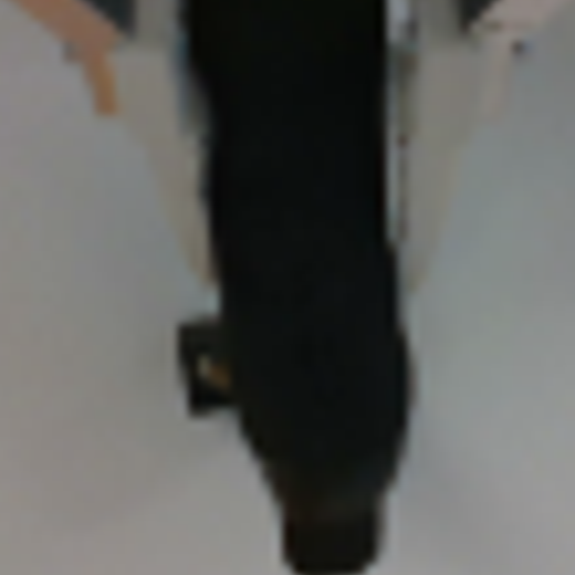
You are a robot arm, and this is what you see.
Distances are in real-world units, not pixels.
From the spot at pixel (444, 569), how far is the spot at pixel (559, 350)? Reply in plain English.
The real-world distance between the spot at pixel (444, 569) and the spot at pixel (559, 350) is approximately 6.6 centimeters.
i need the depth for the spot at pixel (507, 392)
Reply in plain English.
Seen from the camera, the spot at pixel (507, 392) lies at a depth of 28.8 centimeters.
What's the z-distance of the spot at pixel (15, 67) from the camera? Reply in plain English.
The camera's distance to the spot at pixel (15, 67) comes out to 27.8 centimeters.
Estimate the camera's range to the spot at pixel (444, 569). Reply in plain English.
The photo places the spot at pixel (444, 569) at a depth of 29.7 centimeters.
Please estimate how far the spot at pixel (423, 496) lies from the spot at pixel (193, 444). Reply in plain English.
The estimated distance from the spot at pixel (193, 444) to the spot at pixel (423, 496) is 6.2 centimeters.
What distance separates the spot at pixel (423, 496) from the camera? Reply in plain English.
The photo places the spot at pixel (423, 496) at a depth of 29.3 centimeters.
